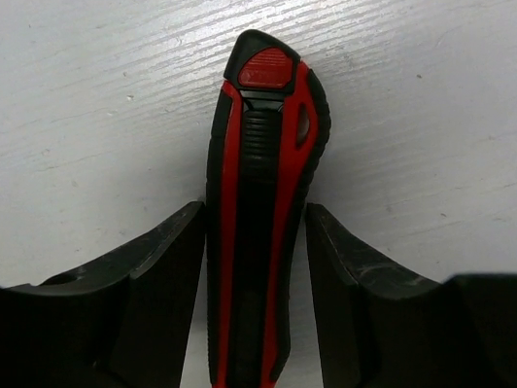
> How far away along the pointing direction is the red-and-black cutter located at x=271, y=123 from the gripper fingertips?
1.0 cm
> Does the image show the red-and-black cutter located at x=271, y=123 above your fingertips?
yes
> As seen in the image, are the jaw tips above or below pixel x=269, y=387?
above
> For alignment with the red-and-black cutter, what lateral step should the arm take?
0.7 cm to the right
